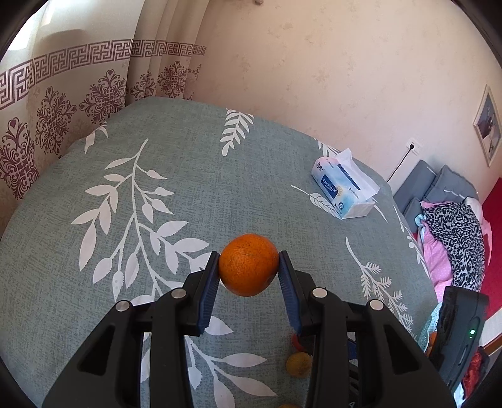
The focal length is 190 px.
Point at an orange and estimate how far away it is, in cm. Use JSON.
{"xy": [248, 262], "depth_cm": 10.3}
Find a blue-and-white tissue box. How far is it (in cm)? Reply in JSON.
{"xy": [349, 190], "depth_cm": 30.8}
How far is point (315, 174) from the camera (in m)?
0.372
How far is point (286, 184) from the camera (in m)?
0.330
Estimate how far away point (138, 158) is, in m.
0.252
